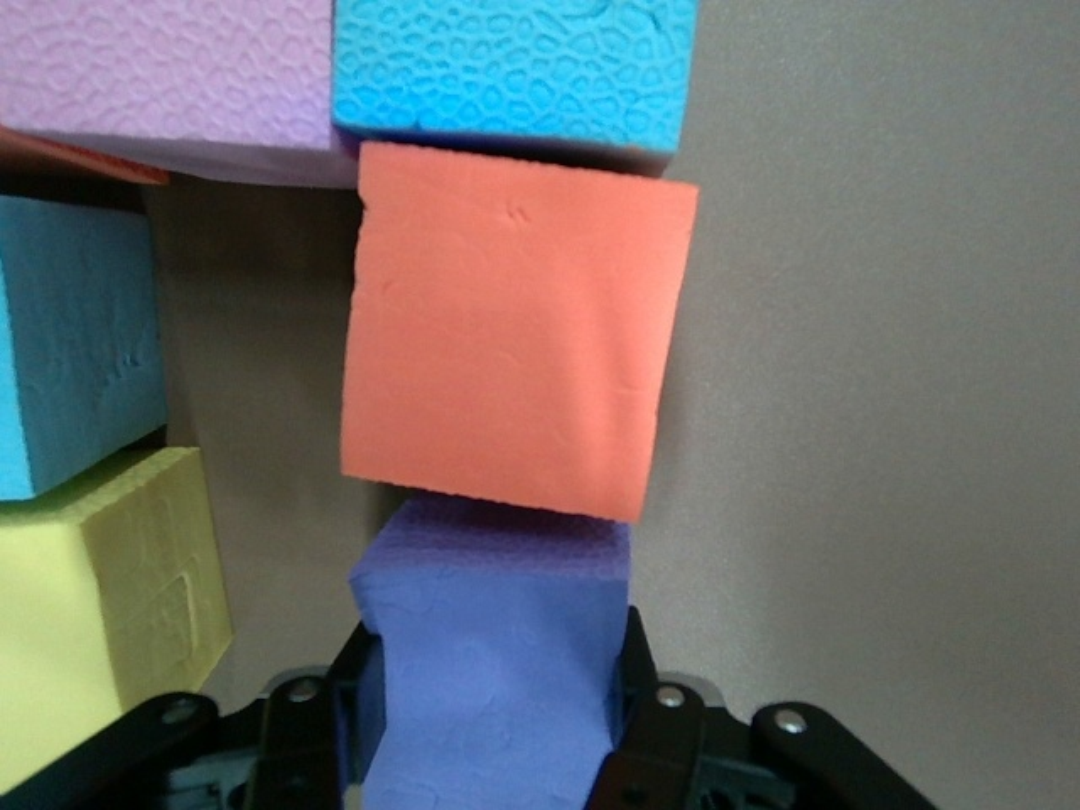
Question: If the arm slides the pink block seen at (196, 88) to the right in the image, does that move it toward or away from the orange block seen at (518, 282)?
Answer: toward

Question: With a barrier placed midway between the light blue block seen at (80, 353) and the purple block seen at (493, 603), which side of it in the image, left or right, would the arm reach to grab the purple block seen at (493, 603)?
Answer: right

Question: If the image were rotated 180 degrees in its own plane, which side of the purple block seen at (493, 603) would the yellow block seen at (113, 608) be on, right or left?
Answer: right

Question: If the pink block seen at (196, 88) and the orange block seen at (518, 282) were packed in a box in reverse order from how the photo shows them, which side would the orange block seen at (518, 282) be on, right or left?
Answer: left

Question: To tow the yellow block seen at (113, 608) further from the centre of the photo, which side of it should the rope be tied to, left or right?
Answer: left

Question: Splitting the image down the middle, would the left piece hold more or less of the light blue block seen at (80, 353) than the right piece?
Answer: more

